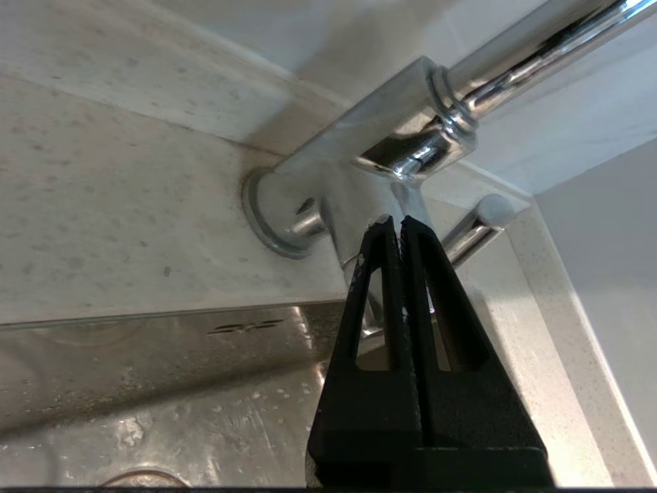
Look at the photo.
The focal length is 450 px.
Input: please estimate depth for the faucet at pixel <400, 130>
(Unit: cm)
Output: Around 16.3 centimetres.
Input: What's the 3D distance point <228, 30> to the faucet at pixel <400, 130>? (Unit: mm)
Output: Around 91 millimetres.
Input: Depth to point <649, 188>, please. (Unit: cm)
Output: Around 46.3 centimetres.
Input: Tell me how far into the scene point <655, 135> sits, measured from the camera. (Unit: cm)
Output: Around 45.9 centimetres.
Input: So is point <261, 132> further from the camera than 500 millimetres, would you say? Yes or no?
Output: No.
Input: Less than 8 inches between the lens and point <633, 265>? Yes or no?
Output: No.
